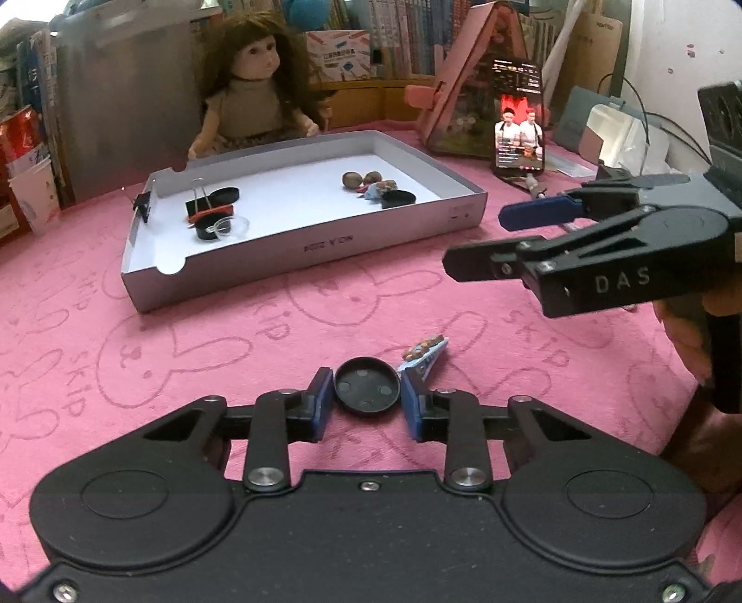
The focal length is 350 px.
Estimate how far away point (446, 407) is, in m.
0.104
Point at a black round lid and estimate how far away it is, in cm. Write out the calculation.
Location: (367, 385)
Opposite edges: (367, 356), (367, 417)
Span in pixels = 417 − 356 = 61 px
Real span ≈ 3.0 cm
Depth = focal length × real span / span in pixels = 350 × 3.0 / 61 = 17.2 cm
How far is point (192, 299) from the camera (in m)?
0.217
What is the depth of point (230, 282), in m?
0.224
